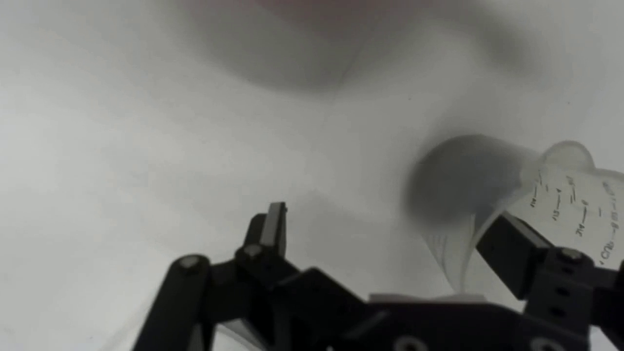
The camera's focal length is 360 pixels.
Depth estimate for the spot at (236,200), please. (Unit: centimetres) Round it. 22 centimetres
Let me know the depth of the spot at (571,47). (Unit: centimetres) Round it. 20 centimetres
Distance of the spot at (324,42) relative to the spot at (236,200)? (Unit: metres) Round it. 0.10 metres
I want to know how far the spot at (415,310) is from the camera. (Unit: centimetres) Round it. 9 centimetres
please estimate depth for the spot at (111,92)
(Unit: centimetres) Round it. 19 centimetres
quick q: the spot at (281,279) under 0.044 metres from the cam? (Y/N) N
